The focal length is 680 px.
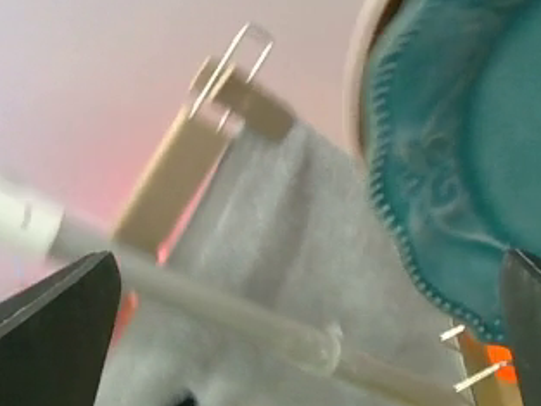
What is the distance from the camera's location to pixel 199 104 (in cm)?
33.2

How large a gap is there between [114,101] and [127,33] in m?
0.134

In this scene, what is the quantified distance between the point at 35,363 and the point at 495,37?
6.24 inches

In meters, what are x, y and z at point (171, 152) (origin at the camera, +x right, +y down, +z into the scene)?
(-0.046, -0.024, 0.328)

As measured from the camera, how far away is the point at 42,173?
1.055 m

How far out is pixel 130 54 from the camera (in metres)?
0.766

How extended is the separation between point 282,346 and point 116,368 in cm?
9.3

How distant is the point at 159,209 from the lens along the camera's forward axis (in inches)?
13.04

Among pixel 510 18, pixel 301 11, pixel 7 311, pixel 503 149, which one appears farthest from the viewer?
pixel 301 11

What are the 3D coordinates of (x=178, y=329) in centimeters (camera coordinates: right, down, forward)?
(-5.0, 6.9, 38.2)

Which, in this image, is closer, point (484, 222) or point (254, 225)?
point (484, 222)

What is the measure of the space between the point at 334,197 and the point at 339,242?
2.6 cm

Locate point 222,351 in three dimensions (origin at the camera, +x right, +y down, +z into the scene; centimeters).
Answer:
(-2.7, 8.5, 39.6)

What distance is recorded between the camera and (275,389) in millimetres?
422

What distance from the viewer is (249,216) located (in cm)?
35.1

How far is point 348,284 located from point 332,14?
0.357 m

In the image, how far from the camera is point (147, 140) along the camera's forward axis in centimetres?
91.4

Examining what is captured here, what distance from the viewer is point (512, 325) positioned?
0.136 metres

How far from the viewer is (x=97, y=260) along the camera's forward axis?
0.144m

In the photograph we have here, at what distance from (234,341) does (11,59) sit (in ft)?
1.845

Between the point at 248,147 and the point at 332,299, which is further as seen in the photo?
the point at 332,299

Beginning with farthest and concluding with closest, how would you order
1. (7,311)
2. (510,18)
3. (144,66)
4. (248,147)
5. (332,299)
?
(144,66)
(332,299)
(248,147)
(510,18)
(7,311)

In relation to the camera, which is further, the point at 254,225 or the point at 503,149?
the point at 254,225
